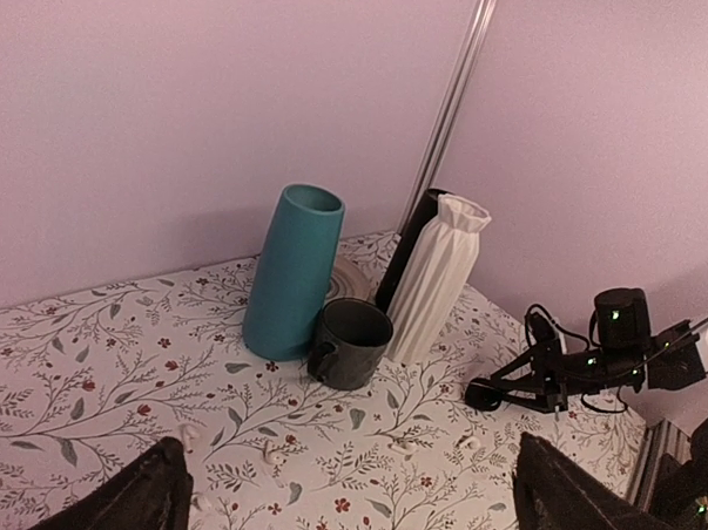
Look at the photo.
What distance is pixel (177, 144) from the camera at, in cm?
Roughly 48.7 centimeters.
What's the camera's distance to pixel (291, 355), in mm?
Estimated at 497 millimeters.
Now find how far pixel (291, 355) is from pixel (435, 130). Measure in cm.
About 60.1 centimeters apart.
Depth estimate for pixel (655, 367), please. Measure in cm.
It's roughly 37.2 centimeters from the lens.
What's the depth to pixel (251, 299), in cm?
I'd say 47.4 centimeters.
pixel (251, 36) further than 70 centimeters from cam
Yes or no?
no
